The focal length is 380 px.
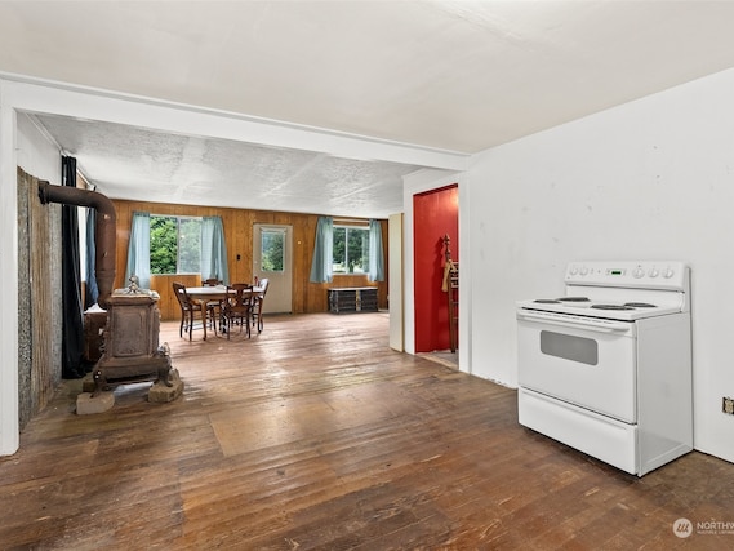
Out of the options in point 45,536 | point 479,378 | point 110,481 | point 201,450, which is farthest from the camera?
point 479,378

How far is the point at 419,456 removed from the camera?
2300mm

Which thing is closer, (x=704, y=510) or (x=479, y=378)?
(x=704, y=510)

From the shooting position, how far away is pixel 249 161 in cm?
447

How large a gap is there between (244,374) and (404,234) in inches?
103

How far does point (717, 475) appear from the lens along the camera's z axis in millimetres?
2116

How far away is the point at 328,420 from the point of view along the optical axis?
283 centimetres

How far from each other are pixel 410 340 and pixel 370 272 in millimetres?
5195

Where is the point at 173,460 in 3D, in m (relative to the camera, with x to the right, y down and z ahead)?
(-1.16, 1.10, 2.22)

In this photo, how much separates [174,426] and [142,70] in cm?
233

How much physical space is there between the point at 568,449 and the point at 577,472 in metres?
0.29

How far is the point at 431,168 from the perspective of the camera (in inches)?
160

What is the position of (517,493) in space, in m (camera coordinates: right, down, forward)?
(0.76, 1.10, 1.93)

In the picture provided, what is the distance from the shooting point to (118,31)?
69.8 inches

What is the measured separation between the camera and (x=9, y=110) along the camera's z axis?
87.5 inches

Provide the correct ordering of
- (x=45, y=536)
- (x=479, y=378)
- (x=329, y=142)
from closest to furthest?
(x=45, y=536) < (x=329, y=142) < (x=479, y=378)

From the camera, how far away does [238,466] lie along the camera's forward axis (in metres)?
2.16

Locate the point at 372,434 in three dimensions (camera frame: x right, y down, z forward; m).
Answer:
(0.03, 1.09, 2.60)

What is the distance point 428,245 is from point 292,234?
15.8 feet

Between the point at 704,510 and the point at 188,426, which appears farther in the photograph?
the point at 188,426

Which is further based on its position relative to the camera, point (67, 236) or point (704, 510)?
point (67, 236)

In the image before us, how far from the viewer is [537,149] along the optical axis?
3.28 m

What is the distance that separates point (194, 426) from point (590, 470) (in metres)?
2.55
